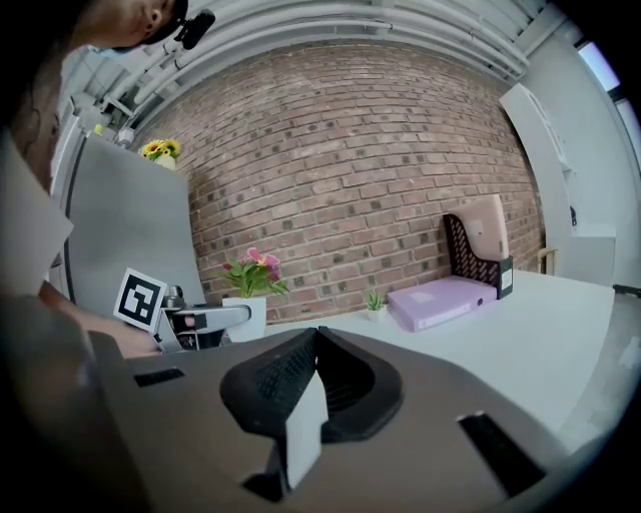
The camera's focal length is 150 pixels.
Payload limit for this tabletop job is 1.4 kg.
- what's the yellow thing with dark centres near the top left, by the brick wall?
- It's a bunch of sunflowers.
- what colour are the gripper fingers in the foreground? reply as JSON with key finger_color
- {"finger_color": "black"}
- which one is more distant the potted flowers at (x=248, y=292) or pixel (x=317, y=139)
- pixel (x=317, y=139)
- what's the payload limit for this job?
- The payload limit is 1.4 kg.
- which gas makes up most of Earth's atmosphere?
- Nitrogen makes up most of Earth's atmosphere.
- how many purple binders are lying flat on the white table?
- There is one purple binder lying flat.
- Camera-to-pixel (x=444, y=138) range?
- 54.4 centimetres
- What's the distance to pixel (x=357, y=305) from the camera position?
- 60.0 centimetres
